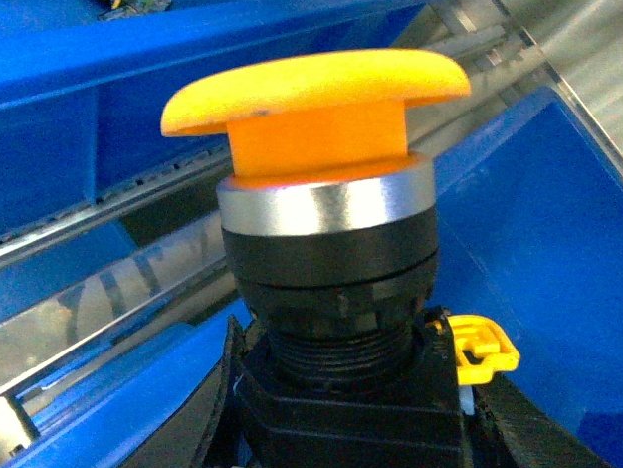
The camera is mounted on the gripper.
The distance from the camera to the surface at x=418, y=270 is 0.06 meters.
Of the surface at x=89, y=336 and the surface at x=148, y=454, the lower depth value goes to the surface at x=148, y=454.
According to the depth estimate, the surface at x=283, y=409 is 0.06 meters from the camera.
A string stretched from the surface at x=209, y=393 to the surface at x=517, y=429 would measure 0.05 meters.
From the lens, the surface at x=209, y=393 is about 0.07 meters away.
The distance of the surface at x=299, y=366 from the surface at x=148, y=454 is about 0.03 meters.
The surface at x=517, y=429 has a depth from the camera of 0.06 meters.
